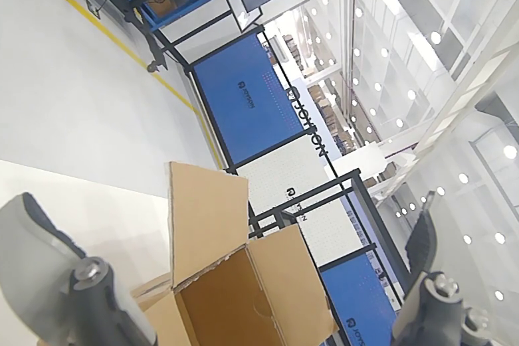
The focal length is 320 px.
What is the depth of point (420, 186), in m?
6.48
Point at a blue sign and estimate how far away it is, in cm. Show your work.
Pixel: (244, 94)
Edges: (211, 114), (279, 81)
Size in pixels = √((279 − 211)² + (114 − 81)²) = 76 px
True size ≈ 87.2 cm
Depth = focal length × true size ÷ size in pixels = 320 × 87.2 ÷ 76 = 367.2 cm
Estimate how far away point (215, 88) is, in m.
3.76
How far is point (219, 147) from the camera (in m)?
3.65
